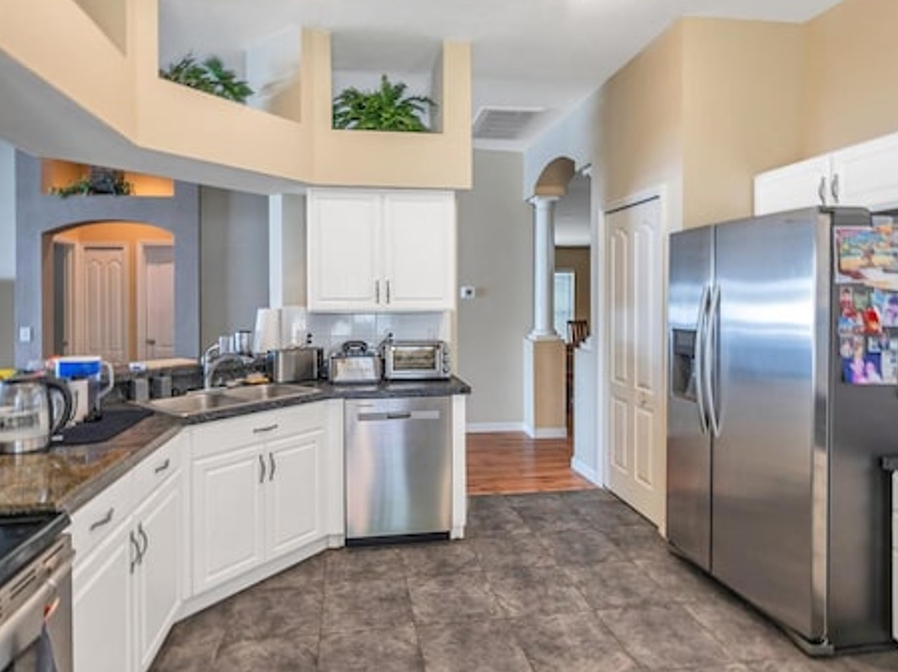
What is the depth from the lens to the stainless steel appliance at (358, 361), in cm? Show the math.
Opposite edges: (328, 362), (381, 362)
Real span across the view ≈ 33.2 cm
Span in the image = 381 - 328 = 53 px
Focal length ≈ 590 px
Depth = focal length × real span / span in the image = 590 × 33.2 / 53 = 369.6 cm
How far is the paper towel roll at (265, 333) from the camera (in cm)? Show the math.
Opposite edges: (267, 307), (267, 352)
Real span across the view ≈ 29.0 cm
Span in the image = 352 - 307 = 45 px
Depth = focal length × real span / span in the image = 590 × 29.0 / 45 = 380.2 cm
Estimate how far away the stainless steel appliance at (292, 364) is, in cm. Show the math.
Opposite edges: (269, 358), (321, 358)
Real span across the view ≈ 32.7 cm
Span in the image = 321 - 269 = 52 px
Depth = focal length × real span / span in the image = 590 × 32.7 / 52 = 371.0 cm
